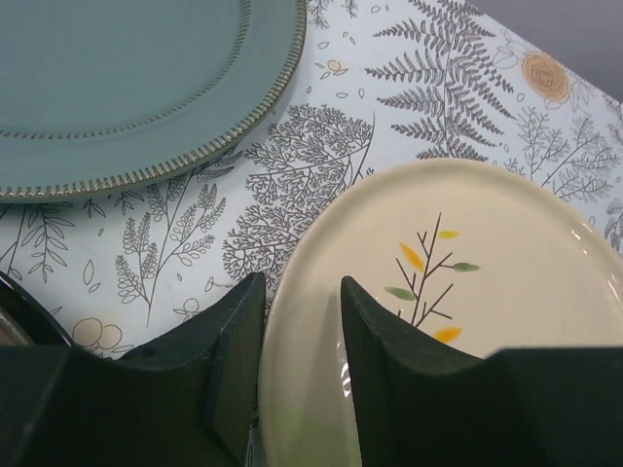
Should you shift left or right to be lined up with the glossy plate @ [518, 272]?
right
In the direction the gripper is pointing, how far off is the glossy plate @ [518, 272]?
1.0 in
